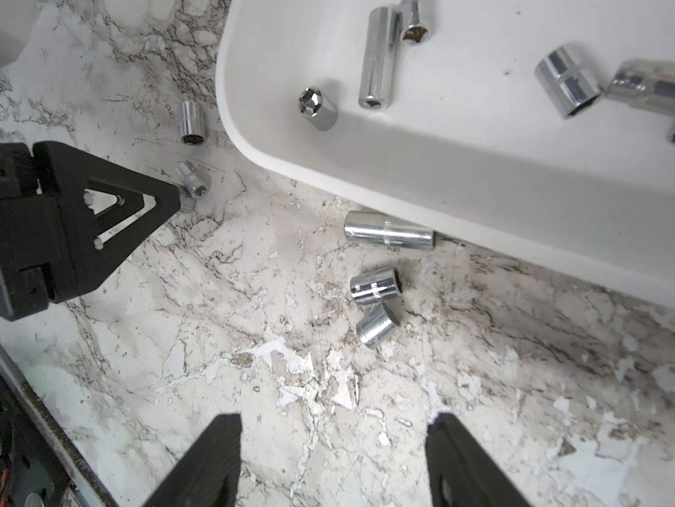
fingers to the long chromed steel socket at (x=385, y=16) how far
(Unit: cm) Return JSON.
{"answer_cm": 19.1}
